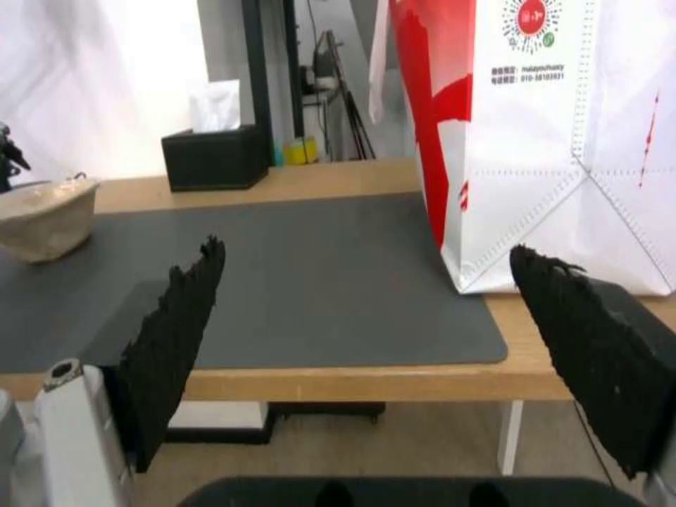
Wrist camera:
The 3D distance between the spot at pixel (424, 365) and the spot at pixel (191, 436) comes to 124.4 cm.
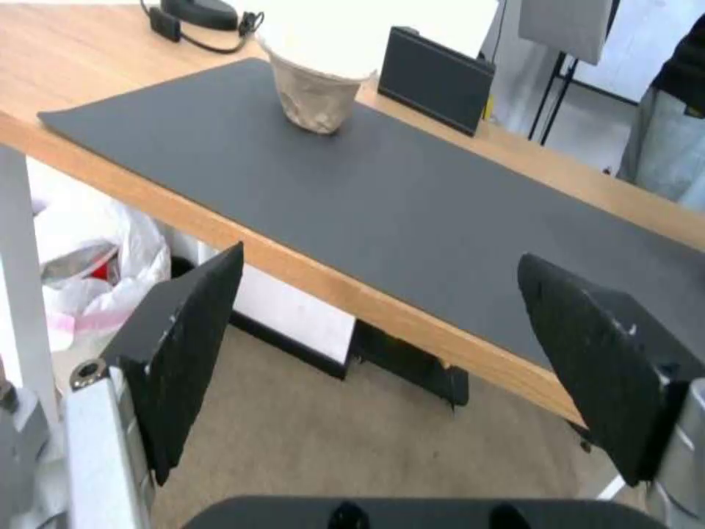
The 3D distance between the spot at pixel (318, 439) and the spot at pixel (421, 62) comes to 82.9 cm.
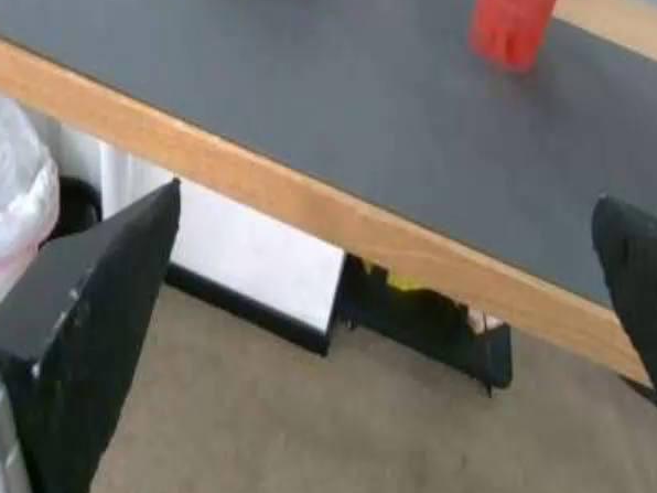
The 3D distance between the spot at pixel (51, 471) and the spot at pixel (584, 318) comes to 24.4 cm.
